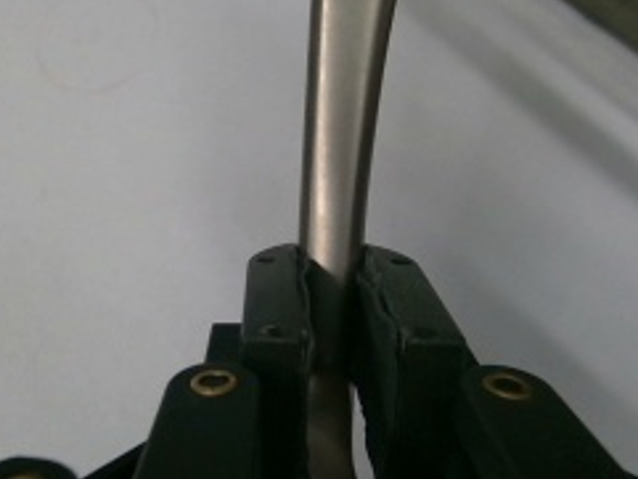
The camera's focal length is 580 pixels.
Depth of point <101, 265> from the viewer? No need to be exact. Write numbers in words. one hundred fifty-three millimetres
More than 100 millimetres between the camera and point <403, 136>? yep
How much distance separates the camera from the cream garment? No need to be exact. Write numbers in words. no cream garment visible
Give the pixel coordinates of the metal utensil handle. <342, 130>
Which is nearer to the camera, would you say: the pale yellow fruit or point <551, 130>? not visible
